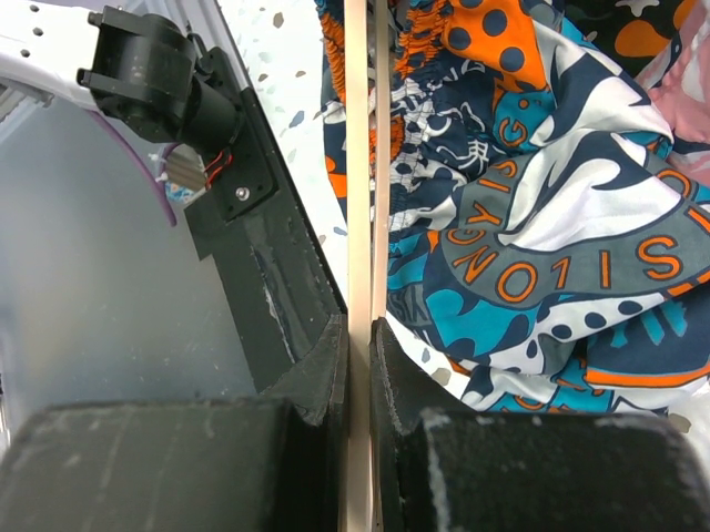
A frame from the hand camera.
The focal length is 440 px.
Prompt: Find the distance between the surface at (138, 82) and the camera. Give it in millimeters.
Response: ~331 millimeters.

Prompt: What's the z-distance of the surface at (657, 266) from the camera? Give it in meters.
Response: ~0.192 meters.

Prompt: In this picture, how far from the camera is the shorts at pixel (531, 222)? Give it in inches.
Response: ~8.3 inches.

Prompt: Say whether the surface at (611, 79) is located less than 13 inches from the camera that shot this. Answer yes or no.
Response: Yes.

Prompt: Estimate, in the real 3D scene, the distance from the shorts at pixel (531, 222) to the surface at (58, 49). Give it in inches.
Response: ~13.8 inches.

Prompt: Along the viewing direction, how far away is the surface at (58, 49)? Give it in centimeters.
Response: ~31.5 centimeters.

